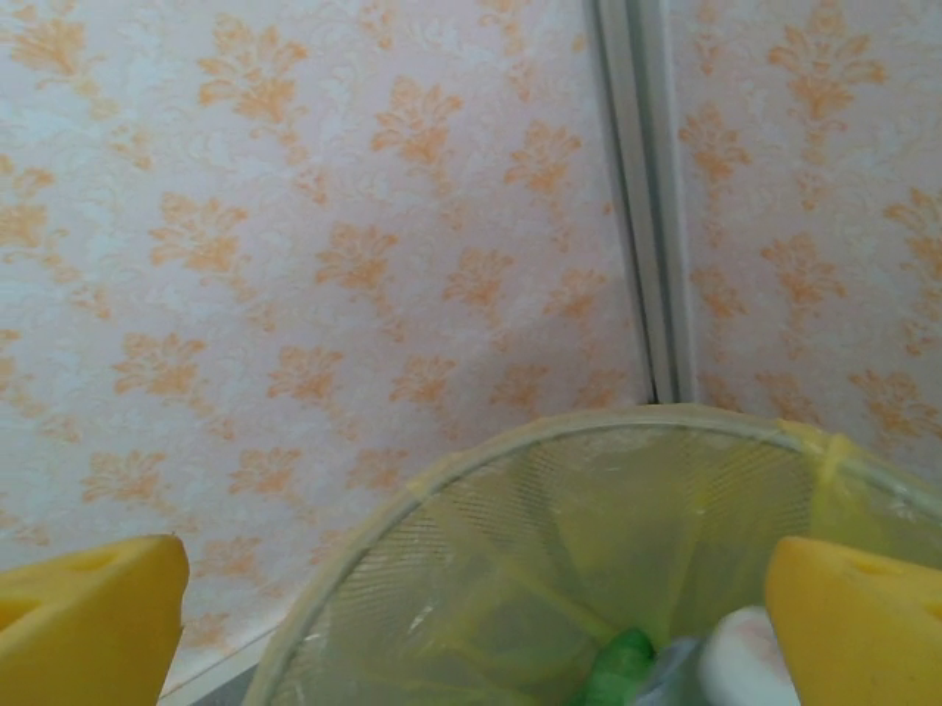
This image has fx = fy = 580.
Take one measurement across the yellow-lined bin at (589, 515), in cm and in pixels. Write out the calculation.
True size ≈ 22.0 cm
Opposite edges: (258, 667), (857, 452)
Size in pixels = √((857 - 258)² + (667 - 452)²) = 636 px
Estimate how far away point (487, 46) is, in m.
0.337
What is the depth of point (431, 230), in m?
0.390
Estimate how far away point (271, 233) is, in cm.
34.6
